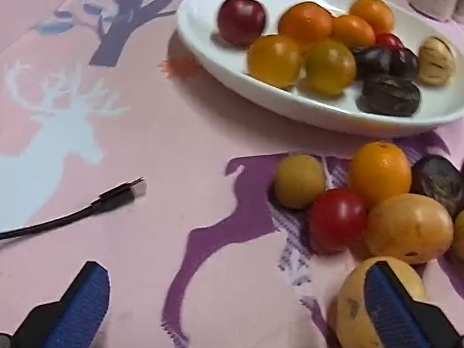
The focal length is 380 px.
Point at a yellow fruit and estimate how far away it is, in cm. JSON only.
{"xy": [350, 312], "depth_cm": 13.9}
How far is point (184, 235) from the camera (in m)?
0.182
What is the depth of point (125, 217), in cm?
18.5
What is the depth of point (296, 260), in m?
0.178
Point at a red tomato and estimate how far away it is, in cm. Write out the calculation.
Position in the image: (336, 220)
Opposite edges: (337, 187), (337, 253)
Size in pixels = 253 - 187 = 66 px
True size ≈ 3.1 cm
Depth = focal length × true size / size in pixels = 380 × 3.1 / 66 = 17.8 cm
